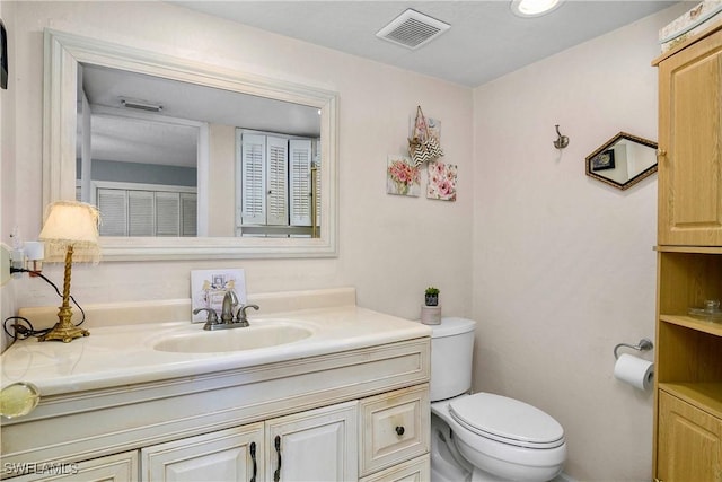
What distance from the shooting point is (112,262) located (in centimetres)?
148

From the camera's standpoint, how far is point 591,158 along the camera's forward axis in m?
1.83

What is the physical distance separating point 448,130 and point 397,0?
91 centimetres

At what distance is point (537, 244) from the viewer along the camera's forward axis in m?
2.08

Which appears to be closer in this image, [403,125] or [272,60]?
[272,60]

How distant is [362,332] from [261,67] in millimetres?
1241

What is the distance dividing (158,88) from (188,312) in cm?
90

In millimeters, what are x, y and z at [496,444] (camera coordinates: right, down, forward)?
(531, 793, 1540)

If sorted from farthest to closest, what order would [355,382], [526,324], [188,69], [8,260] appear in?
1. [526,324]
2. [188,69]
3. [355,382]
4. [8,260]

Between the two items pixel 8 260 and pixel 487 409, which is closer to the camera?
pixel 8 260

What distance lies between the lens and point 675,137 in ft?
4.11

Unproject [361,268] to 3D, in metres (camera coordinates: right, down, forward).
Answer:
(0.00, 0.14, 2.02)

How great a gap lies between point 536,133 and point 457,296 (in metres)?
1.01

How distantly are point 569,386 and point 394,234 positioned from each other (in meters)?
1.14

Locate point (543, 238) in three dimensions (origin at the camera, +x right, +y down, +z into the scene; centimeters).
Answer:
(95, -1, 206)

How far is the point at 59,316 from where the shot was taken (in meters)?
1.29

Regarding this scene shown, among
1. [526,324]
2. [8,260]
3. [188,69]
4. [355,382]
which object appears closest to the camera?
[8,260]

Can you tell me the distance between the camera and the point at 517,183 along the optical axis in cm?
218

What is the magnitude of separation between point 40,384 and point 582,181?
2127 mm

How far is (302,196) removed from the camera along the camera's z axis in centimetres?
186

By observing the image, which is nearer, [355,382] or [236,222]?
[355,382]

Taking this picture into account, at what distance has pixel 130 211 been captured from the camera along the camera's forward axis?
1499 mm

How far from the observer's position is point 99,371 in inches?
38.0
